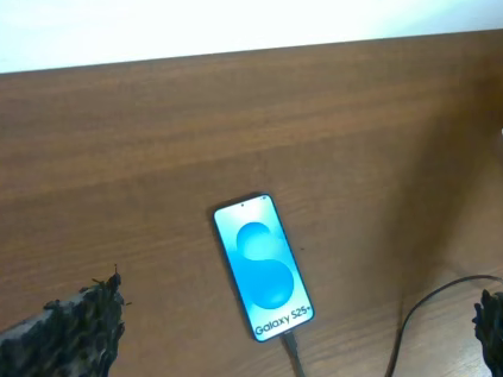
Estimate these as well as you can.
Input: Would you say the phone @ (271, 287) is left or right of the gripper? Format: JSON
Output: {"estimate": "left"}
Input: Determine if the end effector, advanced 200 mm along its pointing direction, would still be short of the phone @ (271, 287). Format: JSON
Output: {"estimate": true}
